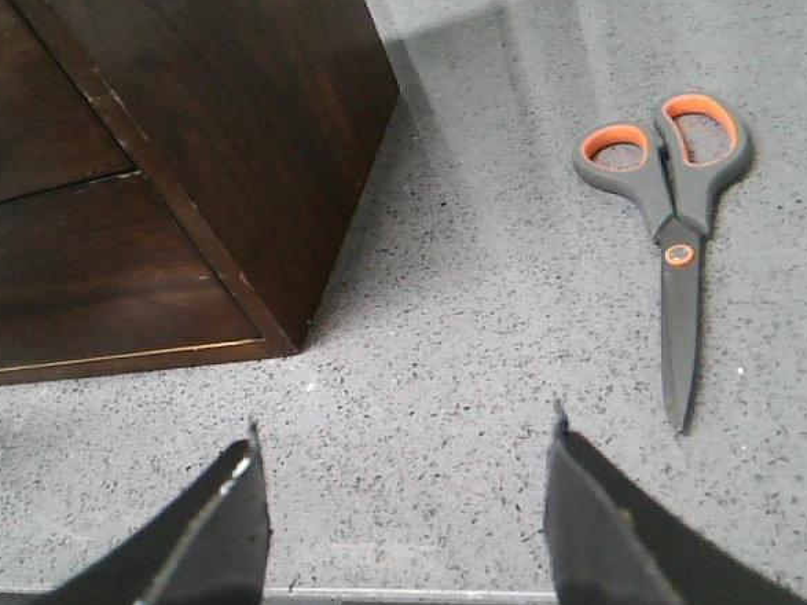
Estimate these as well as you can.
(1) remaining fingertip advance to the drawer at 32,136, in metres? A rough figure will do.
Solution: 0.16
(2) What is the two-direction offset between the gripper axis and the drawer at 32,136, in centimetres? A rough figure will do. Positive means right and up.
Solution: [-14, 4]
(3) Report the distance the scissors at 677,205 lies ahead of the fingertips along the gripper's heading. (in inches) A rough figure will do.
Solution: 8
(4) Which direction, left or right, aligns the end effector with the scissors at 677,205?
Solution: right
